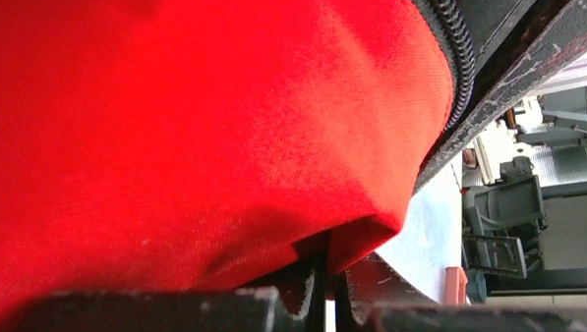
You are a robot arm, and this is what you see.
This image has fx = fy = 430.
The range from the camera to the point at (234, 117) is 6.5 centimeters.
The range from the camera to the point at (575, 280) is 387.7 centimeters.
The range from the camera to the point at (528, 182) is 367.3 centimeters.
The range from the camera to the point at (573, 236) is 405.0 centimeters.
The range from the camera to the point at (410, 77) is 7.3 centimeters.
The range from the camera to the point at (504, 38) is 8.2 centimeters.
